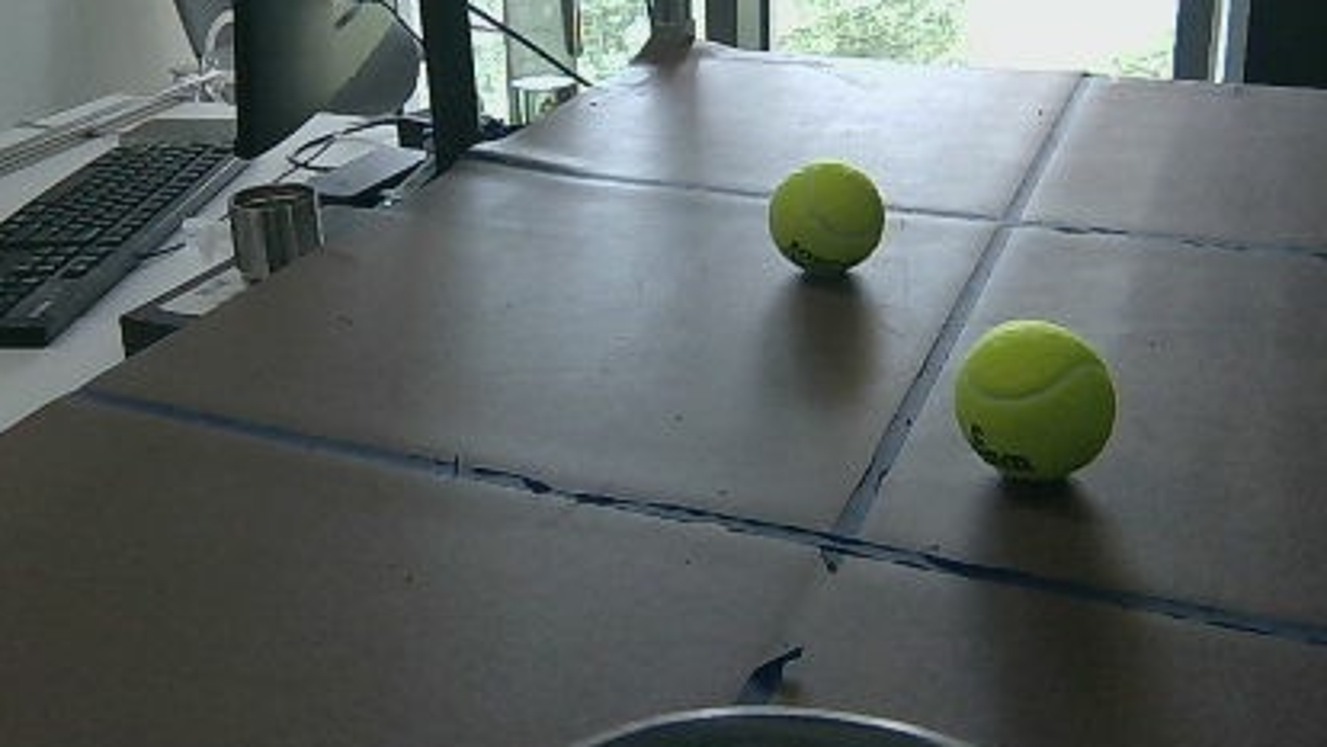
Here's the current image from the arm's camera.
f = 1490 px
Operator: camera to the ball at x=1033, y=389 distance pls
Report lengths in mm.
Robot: Roughly 615 millimeters
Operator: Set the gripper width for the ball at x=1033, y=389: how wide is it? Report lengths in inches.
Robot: Roughly 2.5 inches
